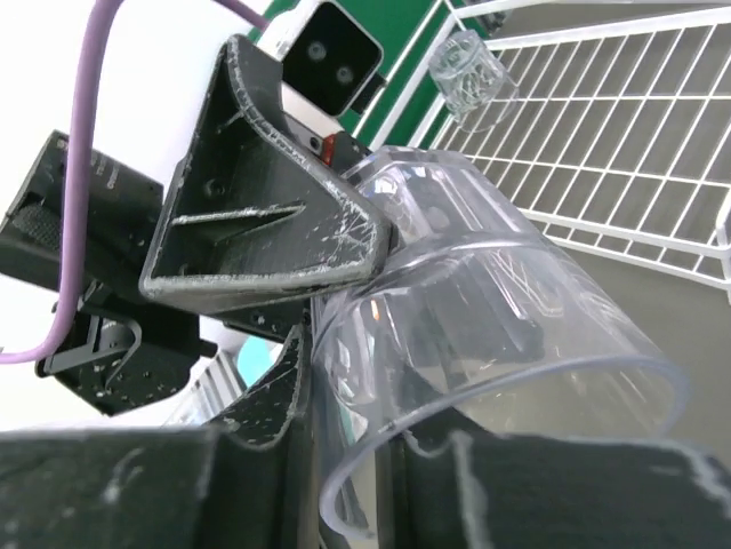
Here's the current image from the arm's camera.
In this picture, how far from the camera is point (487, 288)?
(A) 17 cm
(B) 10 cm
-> B
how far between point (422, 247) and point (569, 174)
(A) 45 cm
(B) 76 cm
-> A
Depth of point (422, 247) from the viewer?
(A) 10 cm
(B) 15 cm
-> A
